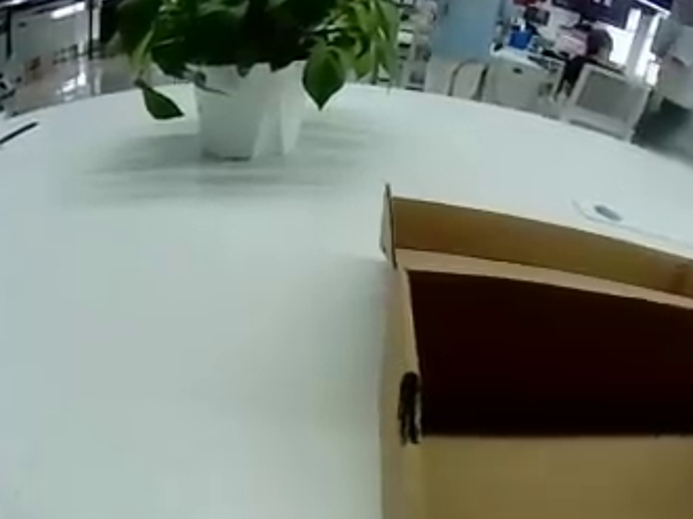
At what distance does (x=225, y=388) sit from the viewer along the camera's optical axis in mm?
248

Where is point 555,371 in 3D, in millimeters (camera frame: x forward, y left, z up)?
(217, -115, -59)

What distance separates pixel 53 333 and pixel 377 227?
0.982ft

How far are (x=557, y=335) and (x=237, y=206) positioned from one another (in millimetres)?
337

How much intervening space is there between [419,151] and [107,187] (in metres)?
0.421

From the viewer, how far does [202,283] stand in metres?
0.333

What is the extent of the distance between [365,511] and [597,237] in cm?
29.9

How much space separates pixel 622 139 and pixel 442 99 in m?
1.919

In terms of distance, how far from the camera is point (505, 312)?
0.665 feet

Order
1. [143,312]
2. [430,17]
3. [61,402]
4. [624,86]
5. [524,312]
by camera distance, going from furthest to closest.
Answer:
[430,17] → [624,86] → [143,312] → [61,402] → [524,312]

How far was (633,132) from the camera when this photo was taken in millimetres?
2208

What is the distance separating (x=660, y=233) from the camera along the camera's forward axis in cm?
49.8

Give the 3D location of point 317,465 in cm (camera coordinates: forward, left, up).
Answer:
(20.8, 1.8, -10.3)

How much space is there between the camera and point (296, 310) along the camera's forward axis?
310 millimetres

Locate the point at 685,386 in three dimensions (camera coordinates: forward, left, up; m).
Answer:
(0.216, -0.219, -0.073)

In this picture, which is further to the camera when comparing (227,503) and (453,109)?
(453,109)

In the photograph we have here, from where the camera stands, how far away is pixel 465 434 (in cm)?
22.2

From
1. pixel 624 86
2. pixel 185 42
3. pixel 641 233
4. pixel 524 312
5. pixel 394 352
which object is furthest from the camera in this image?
pixel 624 86

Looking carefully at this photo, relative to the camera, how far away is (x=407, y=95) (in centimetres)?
95.4

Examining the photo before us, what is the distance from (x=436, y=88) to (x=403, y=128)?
221.4 centimetres

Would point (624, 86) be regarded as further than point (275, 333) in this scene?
Yes

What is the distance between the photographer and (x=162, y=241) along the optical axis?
385 mm

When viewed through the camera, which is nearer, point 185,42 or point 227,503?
point 227,503
